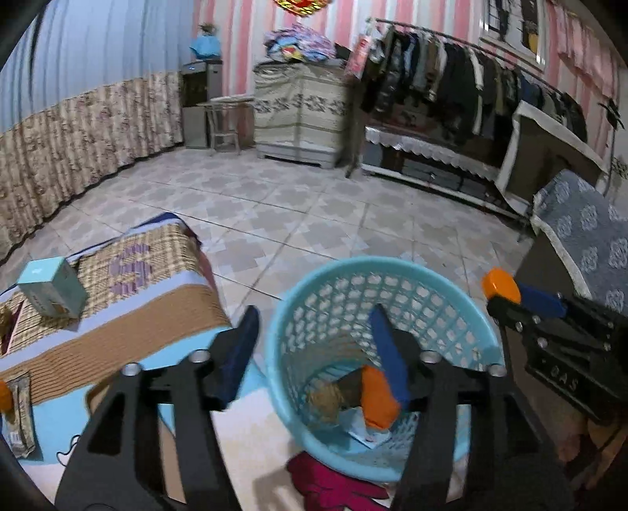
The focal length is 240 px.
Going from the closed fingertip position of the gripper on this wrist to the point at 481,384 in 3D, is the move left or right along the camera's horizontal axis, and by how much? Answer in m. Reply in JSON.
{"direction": "right", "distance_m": 0.056}

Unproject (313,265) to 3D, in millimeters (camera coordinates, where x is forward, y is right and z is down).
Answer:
(1028, -2, 65)

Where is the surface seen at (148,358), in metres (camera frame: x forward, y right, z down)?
(0.179, -0.162, 0.106)

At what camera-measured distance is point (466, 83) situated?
3.677 feet

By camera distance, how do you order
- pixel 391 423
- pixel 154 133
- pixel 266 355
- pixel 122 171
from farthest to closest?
pixel 154 133
pixel 122 171
pixel 391 423
pixel 266 355

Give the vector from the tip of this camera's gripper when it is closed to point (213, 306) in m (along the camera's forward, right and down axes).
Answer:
(0.117, -0.111, 0.028)

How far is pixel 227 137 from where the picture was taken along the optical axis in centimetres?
223.6

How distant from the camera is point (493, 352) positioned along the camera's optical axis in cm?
19.6

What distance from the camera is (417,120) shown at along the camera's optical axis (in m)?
1.799

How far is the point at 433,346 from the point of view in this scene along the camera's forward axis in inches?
11.74

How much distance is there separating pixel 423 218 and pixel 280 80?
58.83 inches

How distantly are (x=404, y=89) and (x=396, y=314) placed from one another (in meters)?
1.649

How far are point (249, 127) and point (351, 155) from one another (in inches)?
42.80

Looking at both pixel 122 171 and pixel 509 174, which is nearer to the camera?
pixel 509 174

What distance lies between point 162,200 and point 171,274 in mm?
1447

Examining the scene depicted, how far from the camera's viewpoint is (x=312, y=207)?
141.3 centimetres

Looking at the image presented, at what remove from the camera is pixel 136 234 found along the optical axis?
0.329 m

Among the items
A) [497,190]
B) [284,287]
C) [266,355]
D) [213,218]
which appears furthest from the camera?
[497,190]

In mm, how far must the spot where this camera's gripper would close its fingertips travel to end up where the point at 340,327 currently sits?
234

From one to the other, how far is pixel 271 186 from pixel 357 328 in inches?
55.46

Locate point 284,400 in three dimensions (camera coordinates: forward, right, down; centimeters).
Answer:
(15.3, -2.2, 11.0)

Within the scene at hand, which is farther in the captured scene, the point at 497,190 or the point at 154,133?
the point at 154,133

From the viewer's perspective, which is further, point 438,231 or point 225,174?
point 225,174

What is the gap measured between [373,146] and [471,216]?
3.128 feet

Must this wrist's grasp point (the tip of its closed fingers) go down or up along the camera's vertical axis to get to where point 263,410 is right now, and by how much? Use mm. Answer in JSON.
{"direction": "down", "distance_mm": 96}

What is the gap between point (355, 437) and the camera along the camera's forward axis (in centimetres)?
29.4

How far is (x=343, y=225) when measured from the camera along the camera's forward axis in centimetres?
128.5
